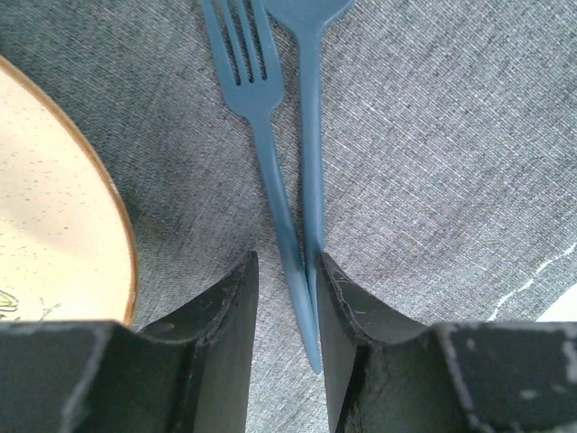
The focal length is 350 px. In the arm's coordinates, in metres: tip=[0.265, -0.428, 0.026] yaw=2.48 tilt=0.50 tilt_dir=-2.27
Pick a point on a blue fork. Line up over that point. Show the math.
Blue fork: pixel (261, 100)
Spot straight below the gripper: (285, 256)
Offset right in the image ≈ -0.008 m
Offset up in the image ≈ 0.065 m
Image right, in the arm's axes = (cos(yaw), sin(yaw)) = (cos(2.48), sin(2.48)) = (-0.789, 0.614)
Image up, in the arm's axes = (-sin(yaw), cos(yaw)) = (-0.614, -0.789)
Move = offset right · image right + offset up · image up = -0.008 · (-0.789, 0.614) + 0.065 · (-0.614, -0.789) = (-0.034, -0.056) m
Target = tip + move = (0.265, -0.428) + (-0.034, -0.056) = (0.231, -0.484) m
Length of the move = √((-0.034)² + (-0.056)²) = 0.066 m
Lined up before the move (within 0.02 m)? 0.066 ≥ 0.02, so no
